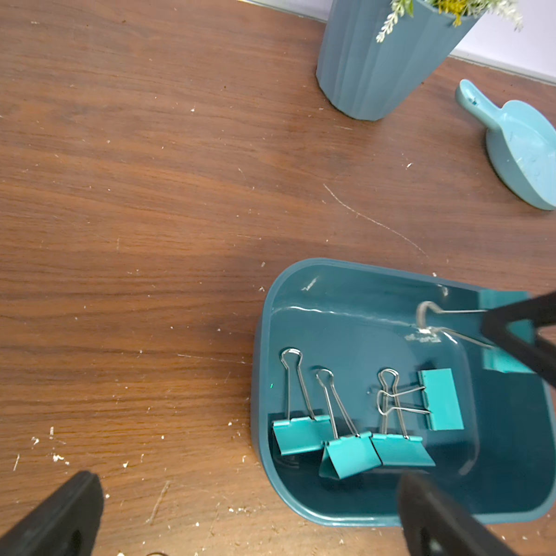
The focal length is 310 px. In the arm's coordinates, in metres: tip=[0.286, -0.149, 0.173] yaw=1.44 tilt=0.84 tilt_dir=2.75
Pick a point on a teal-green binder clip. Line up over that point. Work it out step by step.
Teal-green binder clip: at (401, 450)
Going straight down, the gripper lands at: (188, 437)
Error right in the picture ~ 0.177 m
Error up in the picture ~ -0.012 m
Picture right, in the arm's axes = (cos(yaw), sin(yaw)) = (cos(1.44), sin(1.44)) = (0.130, 0.991)
Picture up, in the arm's axes = (-sin(yaw), cos(yaw)) = (-0.991, 0.130)
Move = error right * picture right + error up * picture up = 0.177 * (0.130, 0.991) + (-0.012) * (-0.991, 0.130) = (0.035, 0.174) m
New position = tip + move = (0.286, -0.149) + (0.035, 0.174) = (0.321, 0.025) m
Distance to move = sqrt(0.035**2 + 0.174**2) = 0.177 m
Lined up before moving (within 0.02 m)? 0.177 >= 0.02, so no
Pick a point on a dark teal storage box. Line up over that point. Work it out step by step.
Dark teal storage box: at (339, 309)
Going straight down, the gripper lands at: (188, 437)
Error right in the picture ~ 0.135 m
Error up in the picture ~ 0.103 m
Picture right, in the arm's axes = (cos(yaw), sin(yaw)) = (cos(1.44), sin(1.44)) = (0.130, 0.991)
Picture up, in the arm's axes = (-sin(yaw), cos(yaw)) = (-0.991, 0.130)
Move = error right * picture right + error up * picture up = 0.135 * (0.130, 0.991) + 0.103 * (-0.991, 0.130) = (-0.085, 0.147) m
New position = tip + move = (0.286, -0.149) + (-0.085, 0.147) = (0.201, -0.002) m
Distance to move = sqrt((-0.085)**2 + 0.147**2) = 0.170 m
Lined up before moving (within 0.02 m)? 0.170 >= 0.02, so no
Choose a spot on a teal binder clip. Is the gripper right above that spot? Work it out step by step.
Teal binder clip: at (302, 435)
Going straight down, the gripper lands at: (188, 437)
Error right in the picture ~ 0.088 m
Error up in the picture ~ 0.001 m
Picture right, in the arm's axes = (cos(yaw), sin(yaw)) = (cos(1.44), sin(1.44)) = (0.130, 0.991)
Picture up, in the arm's axes = (-sin(yaw), cos(yaw)) = (-0.991, 0.130)
Move = error right * picture right + error up * picture up = 0.088 * (0.130, 0.991) + 0.001 * (-0.991, 0.130) = (0.010, 0.087) m
New position = tip + move = (0.286, -0.149) + (0.010, 0.087) = (0.296, -0.062) m
Distance to move = sqrt(0.010**2 + 0.087**2) = 0.088 m
Lined up (within 0.02 m)? 0.088 >= 0.02, so no
